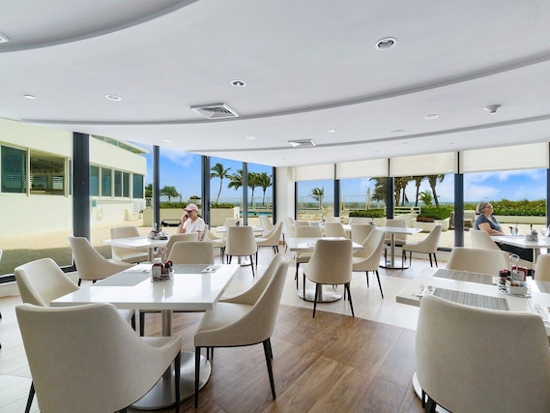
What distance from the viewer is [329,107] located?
140 inches

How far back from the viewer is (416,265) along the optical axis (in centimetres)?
588

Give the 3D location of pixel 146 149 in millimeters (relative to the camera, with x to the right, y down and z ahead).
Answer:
(-2785, -1242, 6085)

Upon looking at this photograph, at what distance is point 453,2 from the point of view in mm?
1686

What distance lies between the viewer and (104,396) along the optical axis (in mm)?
1286

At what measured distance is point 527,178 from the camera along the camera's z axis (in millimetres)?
5622

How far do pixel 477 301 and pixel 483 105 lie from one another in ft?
9.62

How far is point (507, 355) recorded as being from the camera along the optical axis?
104 centimetres

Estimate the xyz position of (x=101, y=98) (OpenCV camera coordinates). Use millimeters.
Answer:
(-2068, -1292, 3359)

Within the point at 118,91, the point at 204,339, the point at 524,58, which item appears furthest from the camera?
the point at 118,91

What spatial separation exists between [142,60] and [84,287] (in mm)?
1925

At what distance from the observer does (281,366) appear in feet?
7.62

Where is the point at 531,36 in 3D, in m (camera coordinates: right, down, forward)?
(1.95, -1.30, 1.99)

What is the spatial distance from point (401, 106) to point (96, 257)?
441 cm

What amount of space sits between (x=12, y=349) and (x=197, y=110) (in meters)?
3.18

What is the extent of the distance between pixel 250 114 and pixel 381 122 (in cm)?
199

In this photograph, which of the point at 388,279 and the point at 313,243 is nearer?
the point at 313,243

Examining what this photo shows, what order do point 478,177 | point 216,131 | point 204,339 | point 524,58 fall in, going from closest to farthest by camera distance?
point 204,339 < point 524,58 < point 216,131 < point 478,177

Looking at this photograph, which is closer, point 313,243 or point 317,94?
point 317,94

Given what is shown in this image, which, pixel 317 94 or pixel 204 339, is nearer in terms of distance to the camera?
pixel 204 339

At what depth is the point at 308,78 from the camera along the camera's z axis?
2.81 m

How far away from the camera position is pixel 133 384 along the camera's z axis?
1.37 m

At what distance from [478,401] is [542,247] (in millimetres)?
3802
